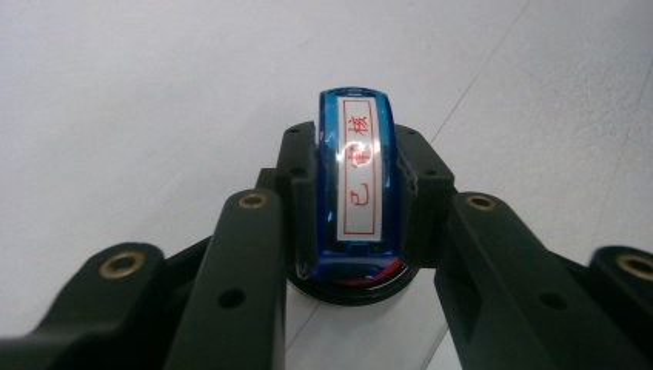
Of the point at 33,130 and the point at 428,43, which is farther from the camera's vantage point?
the point at 428,43

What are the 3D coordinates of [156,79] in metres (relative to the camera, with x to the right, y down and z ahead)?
(-0.081, -0.050, 0.158)

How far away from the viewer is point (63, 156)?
0.446 feet

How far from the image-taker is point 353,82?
0.18 metres

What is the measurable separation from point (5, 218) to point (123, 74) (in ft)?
0.25

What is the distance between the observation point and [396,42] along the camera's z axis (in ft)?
0.64

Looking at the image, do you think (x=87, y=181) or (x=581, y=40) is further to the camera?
(x=581, y=40)

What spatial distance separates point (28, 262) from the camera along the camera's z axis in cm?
11.8

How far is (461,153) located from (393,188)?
9.1cm

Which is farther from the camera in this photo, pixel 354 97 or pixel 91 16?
pixel 91 16

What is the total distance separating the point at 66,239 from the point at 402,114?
0.16 metres

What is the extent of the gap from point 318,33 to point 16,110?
0.15 meters

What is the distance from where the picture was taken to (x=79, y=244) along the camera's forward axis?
4.86 inches

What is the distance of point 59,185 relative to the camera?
5.15 inches

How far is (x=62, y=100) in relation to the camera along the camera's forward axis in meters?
0.15

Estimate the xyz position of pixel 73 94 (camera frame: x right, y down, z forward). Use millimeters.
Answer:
(-113, -40, 148)

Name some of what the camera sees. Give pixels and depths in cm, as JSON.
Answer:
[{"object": "blue stamp", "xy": [358, 174], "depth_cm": 9.6}]

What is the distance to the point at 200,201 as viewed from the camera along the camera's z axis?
138mm
